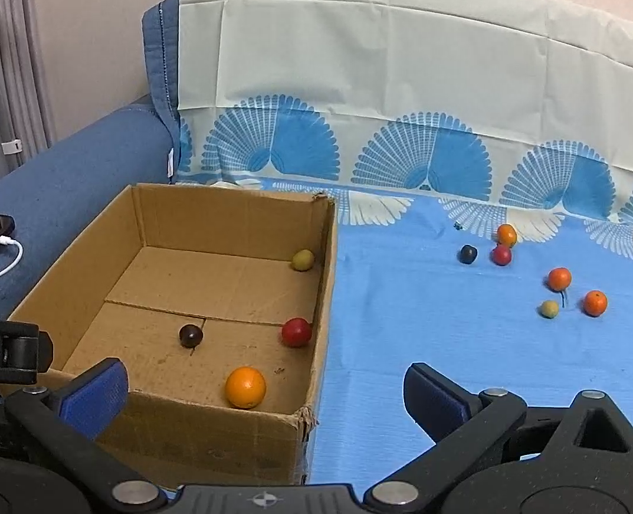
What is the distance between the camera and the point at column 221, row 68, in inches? 29.9 in
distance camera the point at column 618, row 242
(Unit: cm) 72.5 cm
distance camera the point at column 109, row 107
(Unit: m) 1.016 m
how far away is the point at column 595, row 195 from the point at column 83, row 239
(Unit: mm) 915 mm
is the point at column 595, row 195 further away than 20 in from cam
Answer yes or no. yes
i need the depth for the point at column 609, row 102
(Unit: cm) 71.5 cm
